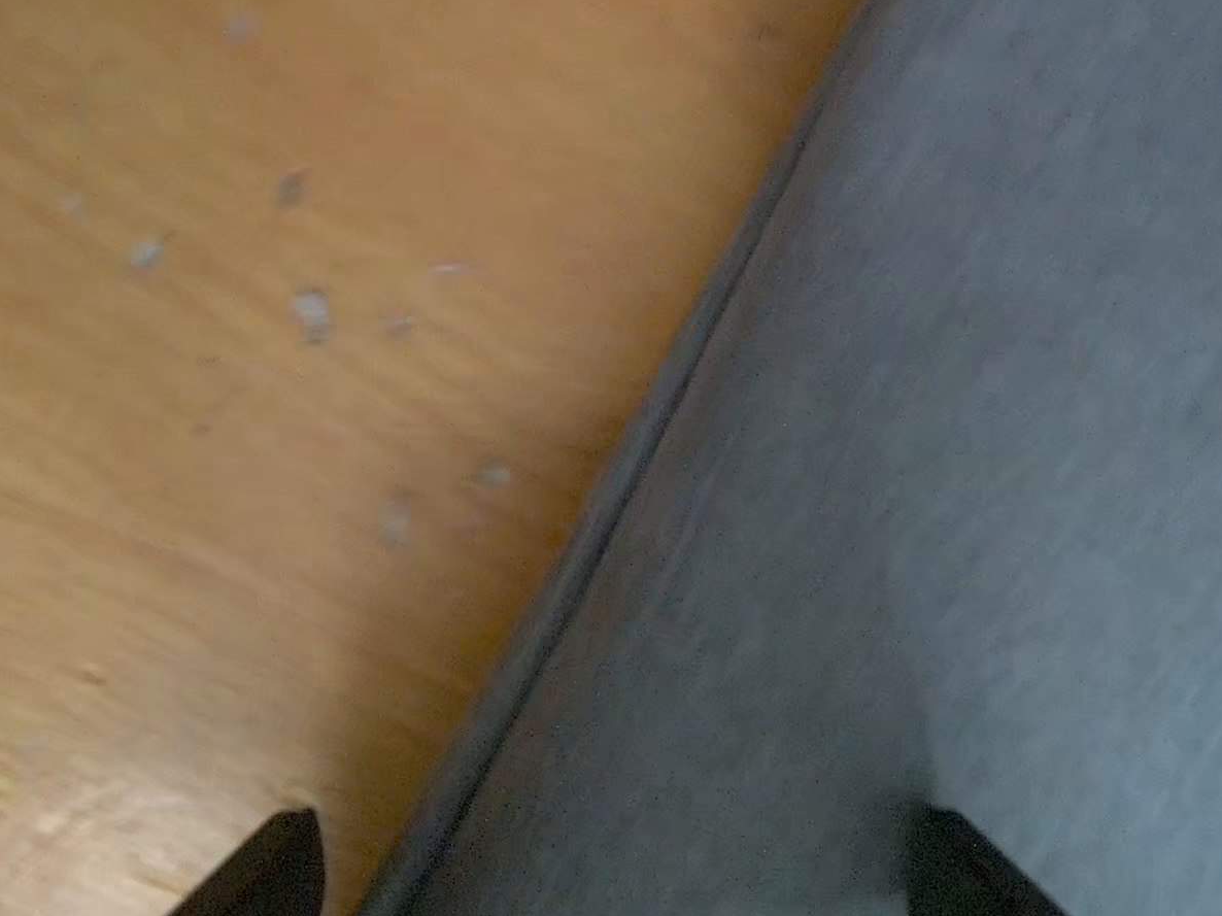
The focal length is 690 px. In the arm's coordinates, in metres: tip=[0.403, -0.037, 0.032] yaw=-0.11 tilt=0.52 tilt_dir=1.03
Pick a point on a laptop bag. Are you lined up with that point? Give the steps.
Laptop bag: pixel (1141, 472)
Spot straight below the gripper: (552, 768)
Gap right in the picture: about 0.072 m
Gap up in the picture: about 0.047 m
Picture right, in the arm's axes = (cos(yaw), sin(yaw)) = (cos(-0.11), sin(-0.11)) = (0.994, -0.110)
Picture up, in the arm's axes = (-sin(yaw), cos(yaw)) = (0.110, 0.994)
Move = gap right * picture right + gap up * picture up = 0.072 * (0.994, -0.110) + 0.047 * (0.110, 0.994) = (0.077, 0.039) m
New position = tip + move = (0.403, -0.037) + (0.077, 0.039) = (0.480, 0.002) m
Distance to move = sqrt(0.077^2 + 0.039^2) = 0.086 m
Lined up (within 0.02 m)? 0.086 >= 0.02, so no
